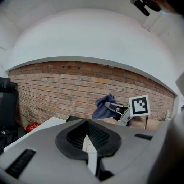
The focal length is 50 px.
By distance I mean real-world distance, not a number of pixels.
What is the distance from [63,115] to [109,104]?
56.7 cm

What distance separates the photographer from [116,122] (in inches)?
23.07

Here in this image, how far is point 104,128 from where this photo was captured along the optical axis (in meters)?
0.071

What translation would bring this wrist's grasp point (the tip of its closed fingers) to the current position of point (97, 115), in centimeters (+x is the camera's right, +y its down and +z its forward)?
(3.3, 6.9, 15.9)

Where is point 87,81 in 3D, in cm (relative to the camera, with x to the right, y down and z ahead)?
(-4.8, -11.5, 57.9)

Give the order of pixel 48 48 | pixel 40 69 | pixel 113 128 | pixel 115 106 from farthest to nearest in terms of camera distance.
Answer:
1. pixel 40 69
2. pixel 48 48
3. pixel 115 106
4. pixel 113 128

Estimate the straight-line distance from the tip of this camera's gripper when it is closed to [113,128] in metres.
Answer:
0.054

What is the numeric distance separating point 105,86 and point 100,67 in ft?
0.745

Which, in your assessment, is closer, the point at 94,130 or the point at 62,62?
the point at 94,130

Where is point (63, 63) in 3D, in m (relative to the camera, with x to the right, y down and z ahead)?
(-0.340, -0.354, 0.566)

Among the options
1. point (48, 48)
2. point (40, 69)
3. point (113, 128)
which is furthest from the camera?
point (40, 69)

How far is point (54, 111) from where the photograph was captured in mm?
558

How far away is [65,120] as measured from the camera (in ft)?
1.818

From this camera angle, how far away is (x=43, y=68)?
553mm

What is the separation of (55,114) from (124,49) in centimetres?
111.1

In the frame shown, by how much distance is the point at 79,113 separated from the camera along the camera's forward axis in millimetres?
570

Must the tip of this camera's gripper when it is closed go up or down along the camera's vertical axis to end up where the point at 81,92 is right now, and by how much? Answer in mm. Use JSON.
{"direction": "up", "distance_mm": 51}

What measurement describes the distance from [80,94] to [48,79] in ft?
1.520

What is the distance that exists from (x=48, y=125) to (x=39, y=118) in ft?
1.342

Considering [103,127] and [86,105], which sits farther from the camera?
[86,105]

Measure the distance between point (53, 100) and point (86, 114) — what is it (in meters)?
0.420

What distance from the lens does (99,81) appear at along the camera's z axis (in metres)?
0.583

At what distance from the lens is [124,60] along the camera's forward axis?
1.484ft

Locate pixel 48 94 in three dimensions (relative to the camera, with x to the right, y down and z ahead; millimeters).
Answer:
(-545, 39, 556)

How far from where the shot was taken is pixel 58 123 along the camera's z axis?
1.529 ft

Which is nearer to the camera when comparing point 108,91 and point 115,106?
point 115,106

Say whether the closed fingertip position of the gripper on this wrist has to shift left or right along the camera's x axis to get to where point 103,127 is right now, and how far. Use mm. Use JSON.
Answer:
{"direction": "right", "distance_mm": 22}
